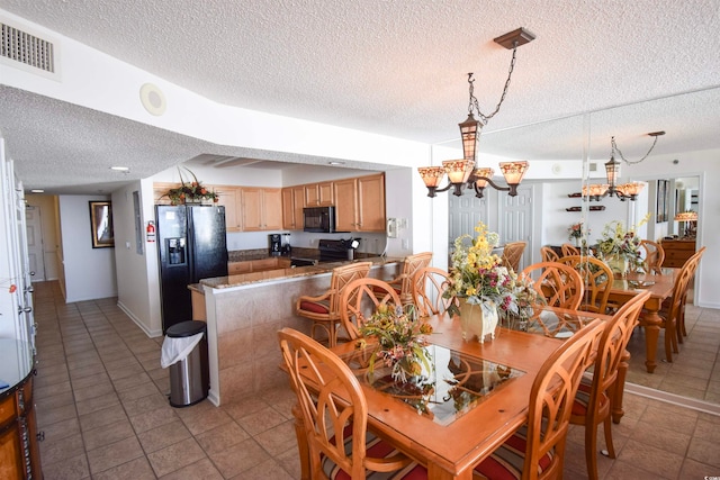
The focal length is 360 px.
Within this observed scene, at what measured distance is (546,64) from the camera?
205 centimetres

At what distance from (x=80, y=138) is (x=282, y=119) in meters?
1.40

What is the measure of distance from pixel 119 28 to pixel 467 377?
7.07 feet

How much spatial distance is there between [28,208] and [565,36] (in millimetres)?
10884

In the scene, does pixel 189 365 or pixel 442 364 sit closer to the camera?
pixel 442 364

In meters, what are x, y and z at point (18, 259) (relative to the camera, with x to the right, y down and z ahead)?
(-2.62, 0.15, 2.76)

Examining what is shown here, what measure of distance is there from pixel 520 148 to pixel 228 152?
314cm

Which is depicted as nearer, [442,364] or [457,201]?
[442,364]

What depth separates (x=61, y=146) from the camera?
8.44 ft

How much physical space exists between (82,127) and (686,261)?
4.35 metres

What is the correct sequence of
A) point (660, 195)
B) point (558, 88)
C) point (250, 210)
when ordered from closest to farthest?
point (558, 88)
point (660, 195)
point (250, 210)

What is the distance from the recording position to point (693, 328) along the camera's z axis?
3053 mm

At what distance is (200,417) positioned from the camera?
107 inches

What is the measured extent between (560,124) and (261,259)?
14.8ft

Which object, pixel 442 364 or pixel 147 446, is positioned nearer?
pixel 442 364

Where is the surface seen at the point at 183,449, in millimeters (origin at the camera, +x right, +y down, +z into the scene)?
(-1142, 1358, 2340)

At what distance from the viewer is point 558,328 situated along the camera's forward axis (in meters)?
2.27

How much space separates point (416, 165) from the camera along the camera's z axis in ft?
13.8

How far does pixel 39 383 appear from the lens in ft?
11.1

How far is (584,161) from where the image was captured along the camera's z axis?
3287 mm

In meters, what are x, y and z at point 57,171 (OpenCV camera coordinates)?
(-3.14, -0.71, 3.75)

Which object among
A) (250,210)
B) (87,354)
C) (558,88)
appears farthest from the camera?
(250,210)

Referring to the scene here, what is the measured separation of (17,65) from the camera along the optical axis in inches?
56.3
